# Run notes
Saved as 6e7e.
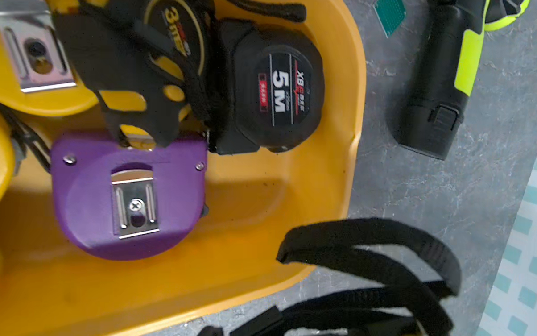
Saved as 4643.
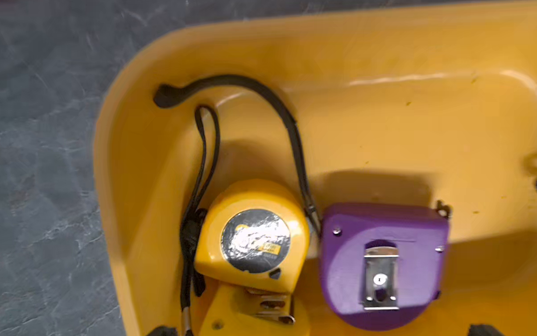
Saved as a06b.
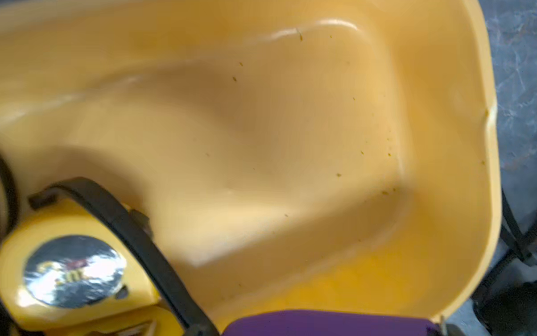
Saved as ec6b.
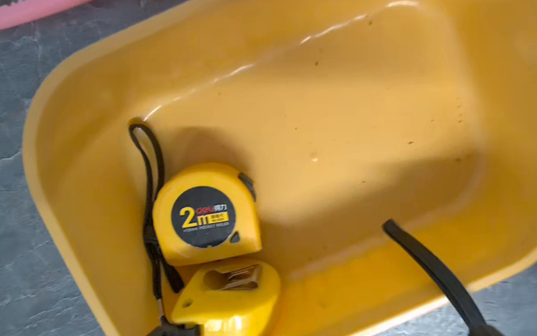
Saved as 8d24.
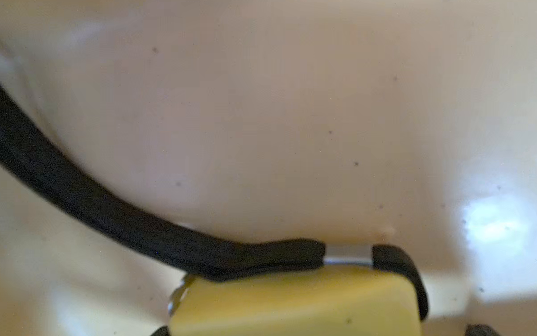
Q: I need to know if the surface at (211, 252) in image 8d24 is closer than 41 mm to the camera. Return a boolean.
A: False
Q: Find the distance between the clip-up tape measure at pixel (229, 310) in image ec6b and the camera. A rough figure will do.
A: 160 mm.
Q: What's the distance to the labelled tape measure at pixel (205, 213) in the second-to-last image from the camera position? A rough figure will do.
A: 184 mm.
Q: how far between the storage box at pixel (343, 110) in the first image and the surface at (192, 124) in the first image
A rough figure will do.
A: 92 mm.
